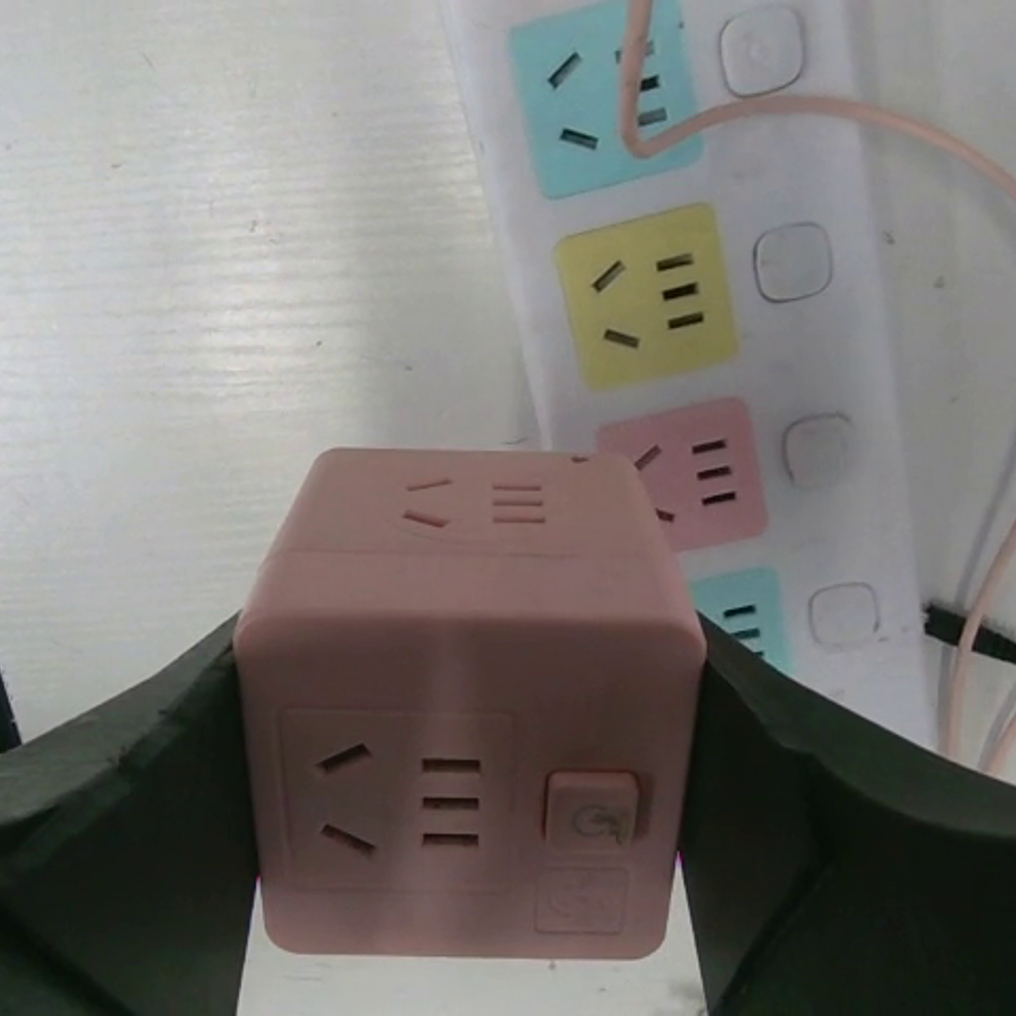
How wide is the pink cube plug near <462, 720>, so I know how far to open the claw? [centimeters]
5.6
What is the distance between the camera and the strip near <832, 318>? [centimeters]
22.0
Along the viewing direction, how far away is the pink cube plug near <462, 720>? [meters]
0.112
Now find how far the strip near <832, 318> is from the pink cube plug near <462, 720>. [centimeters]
15.6
